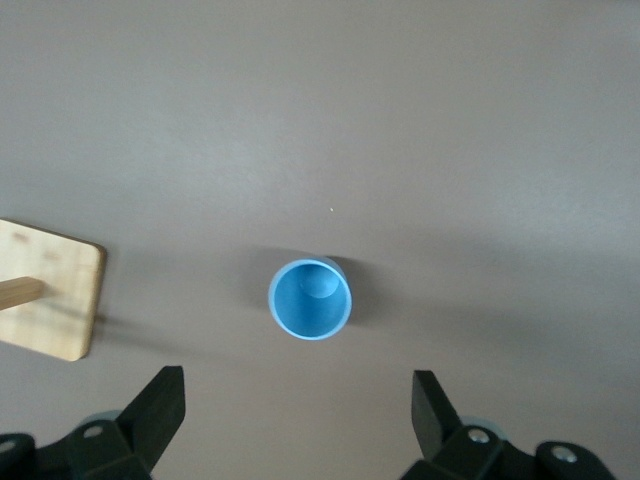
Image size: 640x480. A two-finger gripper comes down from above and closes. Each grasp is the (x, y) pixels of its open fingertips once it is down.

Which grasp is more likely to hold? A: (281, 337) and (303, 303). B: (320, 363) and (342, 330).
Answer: A

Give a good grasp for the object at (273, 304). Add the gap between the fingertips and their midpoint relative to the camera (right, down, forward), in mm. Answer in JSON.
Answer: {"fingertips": [[269, 279], [353, 275]], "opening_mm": 90, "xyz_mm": [-13, 36, 416]}

